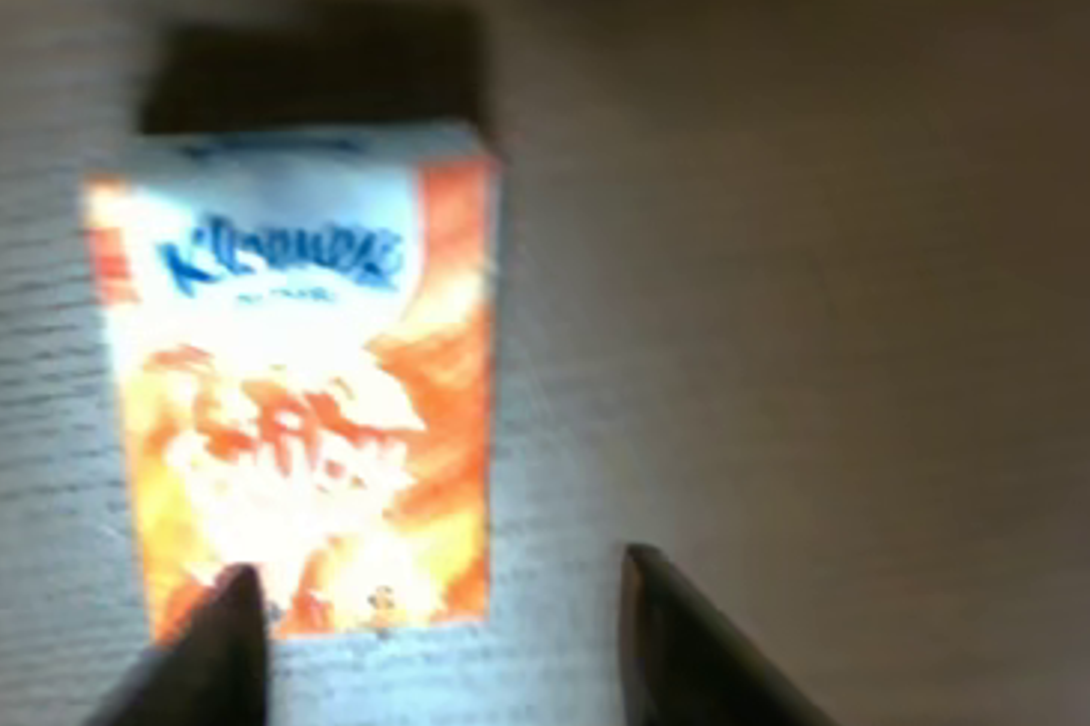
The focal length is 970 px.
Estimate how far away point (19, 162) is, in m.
0.143
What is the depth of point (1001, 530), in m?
0.177
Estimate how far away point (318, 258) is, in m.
0.117
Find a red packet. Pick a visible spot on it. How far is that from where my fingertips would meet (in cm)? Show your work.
Where the fingertips would meet: pixel (419, 638), depth ~ 9.5 cm
Red packet: pixel (294, 246), depth ~ 11.6 cm
Forward = object depth - fingertip depth = 11.6 - 9.5 = 2.1 cm
Right of the fingertips ~ -1.5 cm
Down from the fingertips ~ -3.9 cm
Total distance = sqrt(forward**2 + right**2 + down**2) = sqrt(2.1**2 + (-1.5)**2 + (-3.9)**2) = 4.7 cm
